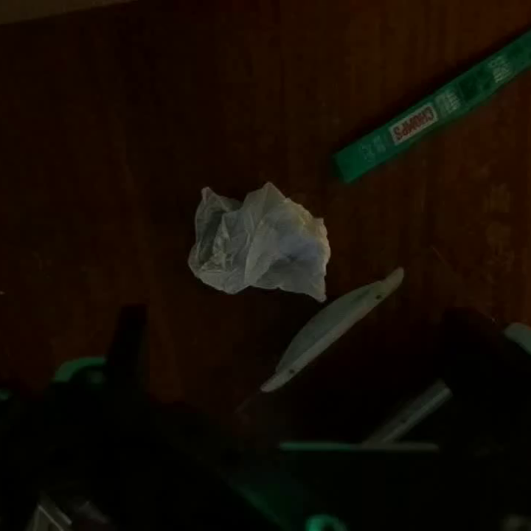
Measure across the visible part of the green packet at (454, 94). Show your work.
Actual span ≈ 3.5 cm
Opposite edges: (447, 83), (467, 113)
Span in pixels = √((467 − 447)² + (113 − 83)²) = 36 px
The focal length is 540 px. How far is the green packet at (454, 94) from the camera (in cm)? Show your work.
Distance from the camera = focal length × actual span ÷ span in pixels = 540 × 3.5 ÷ 36 = 52.5 cm
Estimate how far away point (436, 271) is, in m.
0.606
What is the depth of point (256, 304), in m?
0.593
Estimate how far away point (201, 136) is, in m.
0.511
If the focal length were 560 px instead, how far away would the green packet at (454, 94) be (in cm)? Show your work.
Distance from the camera = focal length × actual span ÷ span in pixels = 560 × 3.5 ÷ 36 = 54.4 cm
